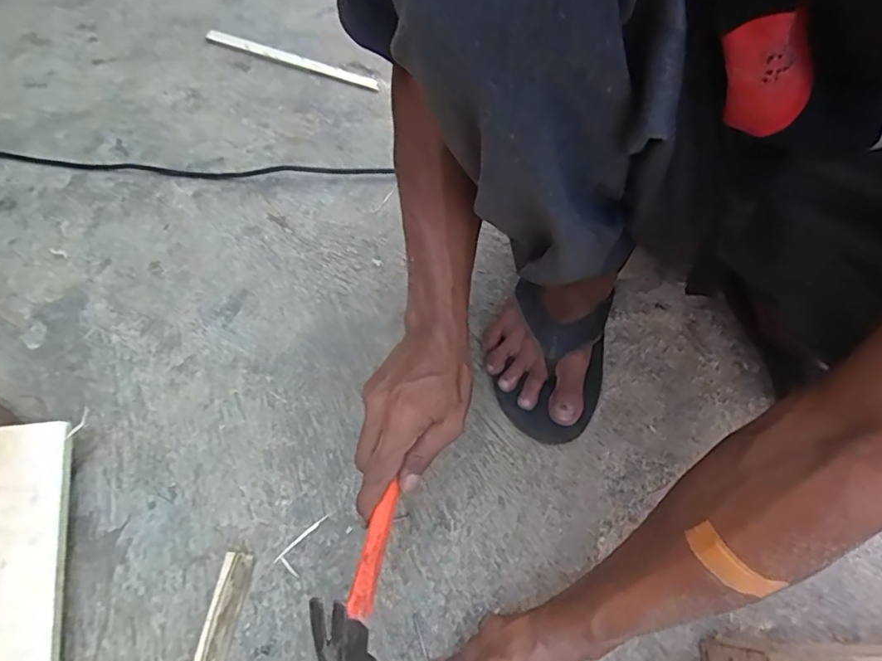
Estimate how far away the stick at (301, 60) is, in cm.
80.2
